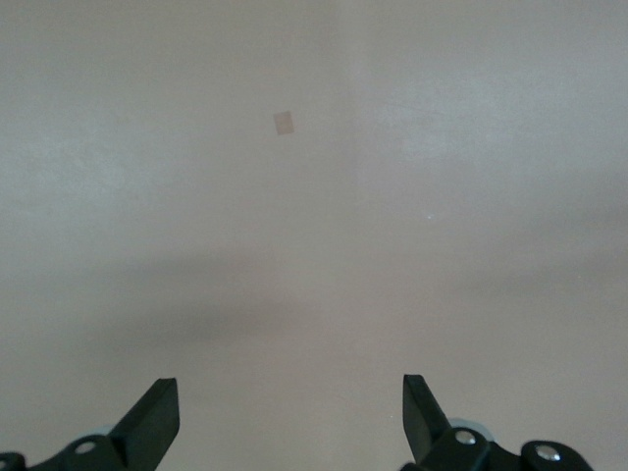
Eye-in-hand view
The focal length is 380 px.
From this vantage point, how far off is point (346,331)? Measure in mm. 574 mm from the camera.
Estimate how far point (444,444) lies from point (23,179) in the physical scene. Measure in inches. Somewhere around 25.3 in.
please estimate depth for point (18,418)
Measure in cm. It's about 58.9 cm away.
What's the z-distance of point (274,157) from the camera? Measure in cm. The depth is 53.5 cm.
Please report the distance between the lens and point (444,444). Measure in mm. About 103 mm.
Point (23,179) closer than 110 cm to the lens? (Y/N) Y
